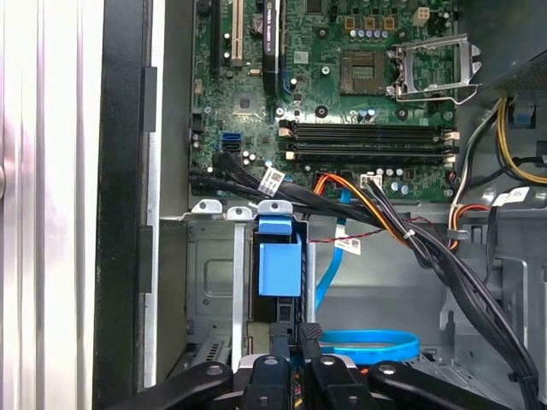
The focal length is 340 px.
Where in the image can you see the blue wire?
(371,346)

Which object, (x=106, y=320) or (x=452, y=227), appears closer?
(x=106, y=320)

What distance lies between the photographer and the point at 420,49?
1.030 feet

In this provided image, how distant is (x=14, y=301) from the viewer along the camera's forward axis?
0.329 m

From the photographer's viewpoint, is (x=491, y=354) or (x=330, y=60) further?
(x=330, y=60)

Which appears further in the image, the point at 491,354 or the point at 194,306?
the point at 194,306

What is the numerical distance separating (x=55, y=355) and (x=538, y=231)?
0.418 metres

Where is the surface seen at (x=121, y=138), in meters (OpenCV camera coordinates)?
(-0.068, -0.032, 0.154)

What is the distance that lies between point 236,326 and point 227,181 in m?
0.122

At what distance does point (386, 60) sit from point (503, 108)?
0.366 ft

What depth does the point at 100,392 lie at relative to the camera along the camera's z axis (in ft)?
0.496

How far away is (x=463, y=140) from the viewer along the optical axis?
32.1cm

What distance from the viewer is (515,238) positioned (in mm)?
233

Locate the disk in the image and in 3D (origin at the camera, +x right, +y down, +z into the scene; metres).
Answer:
(279,268), at (0.004, 0.030, 0.169)

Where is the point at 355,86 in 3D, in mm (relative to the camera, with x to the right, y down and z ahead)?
(78, -113, 313)

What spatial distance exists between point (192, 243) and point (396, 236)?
18.3 cm

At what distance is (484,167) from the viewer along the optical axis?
1.055ft

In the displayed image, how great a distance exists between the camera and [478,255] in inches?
10.31

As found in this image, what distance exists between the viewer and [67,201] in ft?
1.087
